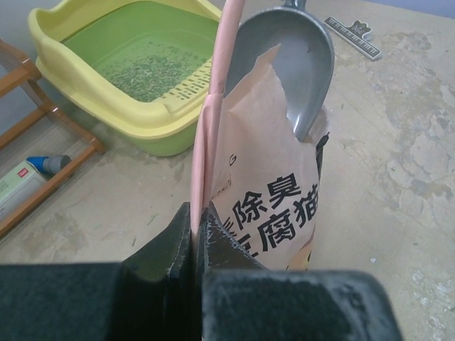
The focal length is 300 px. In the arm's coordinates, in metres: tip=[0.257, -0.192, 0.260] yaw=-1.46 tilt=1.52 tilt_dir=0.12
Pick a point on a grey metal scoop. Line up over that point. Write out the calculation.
Grey metal scoop: at (303, 64)
Going straight down, the gripper lands at: (239, 315)
Error right in the image ≈ 0.073 m
Error up in the image ≈ 0.111 m
Image right, in the arm's axes = (cos(yaw), sin(yaw)) = (cos(-1.46), sin(-1.46)) = (0.111, -0.994)
Image up, in the arm's axes = (-sin(yaw), cos(yaw)) = (0.994, 0.111)
Move = error right · image right + error up · image up = 0.073 · (0.111, -0.994) + 0.111 · (0.994, 0.111) = (0.118, -0.060) m
Target = tip + move = (0.257, -0.192) + (0.118, -0.060) = (0.375, -0.252) m
Distance to move = √(0.118² + (-0.060)²) = 0.132 m
Lined up before the move (within 0.02 m)? 0.132 ≥ 0.02, so no
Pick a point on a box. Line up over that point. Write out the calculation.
Box: at (22, 182)
Going straight down, the gripper lands at: (239, 315)
Error right in the image ≈ -0.287 m
Error up in the image ≈ 0.165 m
Image right, in the arm's axes = (cos(yaw), sin(yaw)) = (cos(-1.46), sin(-1.46)) = (0.111, -0.994)
Image up, in the arm's axes = (-sin(yaw), cos(yaw)) = (0.994, 0.111)
Move = error right · image right + error up · image up = -0.287 · (0.111, -0.994) + 0.165 · (0.994, 0.111) = (0.132, 0.304) m
Target = tip + move = (0.257, -0.192) + (0.132, 0.304) = (0.389, 0.112) m
Distance to move = √(0.132² + 0.304²) = 0.331 m
Lined up before the move (within 0.02 m)? 0.331 ≥ 0.02, so no
